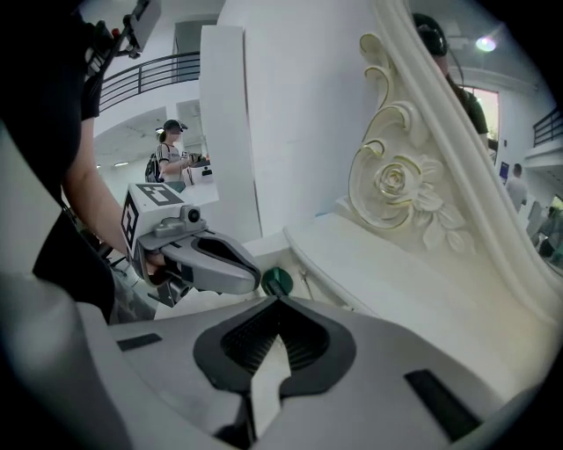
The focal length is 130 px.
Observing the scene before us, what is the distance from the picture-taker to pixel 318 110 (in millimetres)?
258

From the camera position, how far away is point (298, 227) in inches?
9.45

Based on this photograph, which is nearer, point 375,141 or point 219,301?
point 375,141

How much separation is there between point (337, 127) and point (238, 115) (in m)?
0.657

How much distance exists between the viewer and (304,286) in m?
0.233

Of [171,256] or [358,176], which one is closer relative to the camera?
[171,256]

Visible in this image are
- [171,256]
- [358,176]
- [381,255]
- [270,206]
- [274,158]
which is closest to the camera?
[171,256]

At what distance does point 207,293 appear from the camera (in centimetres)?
22.9

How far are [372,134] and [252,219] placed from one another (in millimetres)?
879

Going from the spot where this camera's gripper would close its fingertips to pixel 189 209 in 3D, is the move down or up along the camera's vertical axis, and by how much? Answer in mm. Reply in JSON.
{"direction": "up", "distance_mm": 78}

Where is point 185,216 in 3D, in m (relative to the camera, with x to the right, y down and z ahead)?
(-0.119, -0.016, 0.143)

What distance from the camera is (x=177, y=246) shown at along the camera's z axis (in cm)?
12.0

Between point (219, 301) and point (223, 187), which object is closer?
point (219, 301)

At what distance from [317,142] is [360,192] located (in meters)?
0.196

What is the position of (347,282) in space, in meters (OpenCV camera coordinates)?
(0.073, 0.058, 0.132)

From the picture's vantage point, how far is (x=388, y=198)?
15.2 cm

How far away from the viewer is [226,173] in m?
0.727

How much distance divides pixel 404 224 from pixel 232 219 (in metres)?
0.895

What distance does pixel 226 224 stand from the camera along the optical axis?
877 millimetres

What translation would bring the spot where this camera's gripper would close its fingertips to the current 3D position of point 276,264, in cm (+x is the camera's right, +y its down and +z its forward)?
(-0.2, 1.2, 13.2)

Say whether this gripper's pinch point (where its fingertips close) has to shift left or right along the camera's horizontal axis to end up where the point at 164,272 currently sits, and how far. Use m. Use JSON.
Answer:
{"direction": "left", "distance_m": 0.133}

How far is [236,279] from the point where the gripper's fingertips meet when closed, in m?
0.036

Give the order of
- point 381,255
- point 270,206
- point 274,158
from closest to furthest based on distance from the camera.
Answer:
point 381,255
point 274,158
point 270,206

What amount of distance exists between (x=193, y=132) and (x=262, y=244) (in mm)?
3522

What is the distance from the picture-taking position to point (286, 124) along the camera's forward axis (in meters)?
0.381

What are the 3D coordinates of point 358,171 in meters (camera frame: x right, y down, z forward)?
(0.128, -0.096, 0.192)

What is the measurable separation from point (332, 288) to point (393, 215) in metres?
0.139
